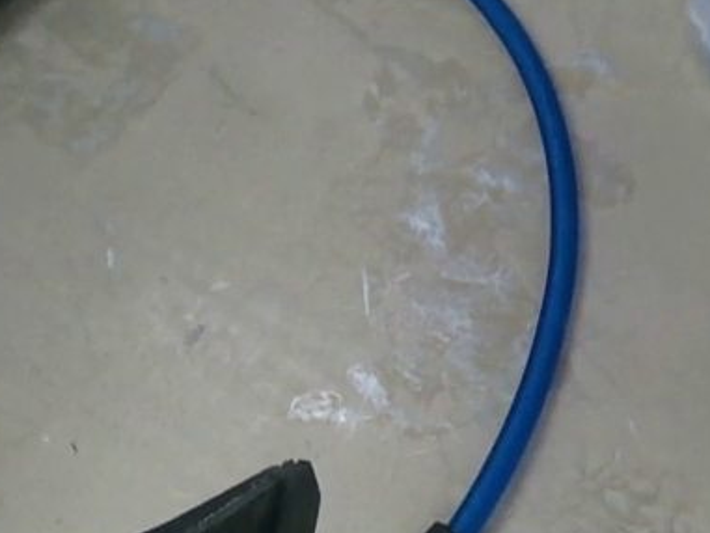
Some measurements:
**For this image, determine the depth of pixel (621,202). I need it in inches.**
13.0 in

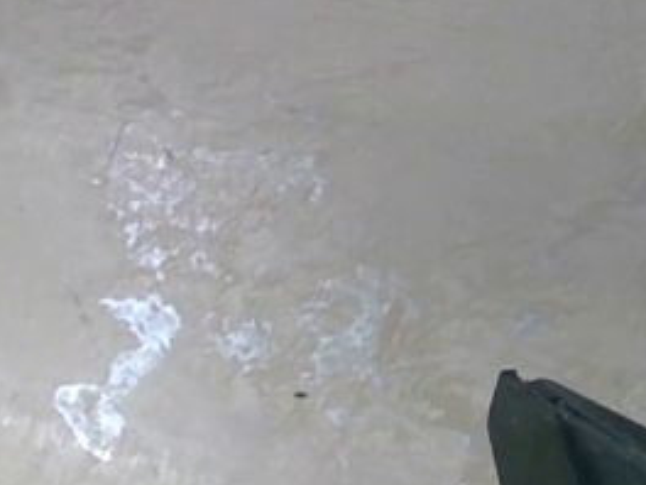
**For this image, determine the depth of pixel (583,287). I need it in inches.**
13.9 in

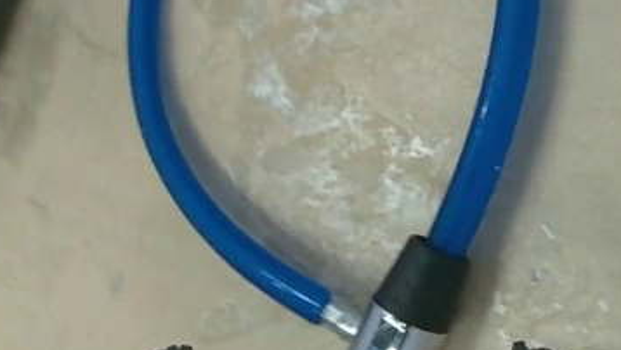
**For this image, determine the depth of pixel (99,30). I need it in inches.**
13.9 in

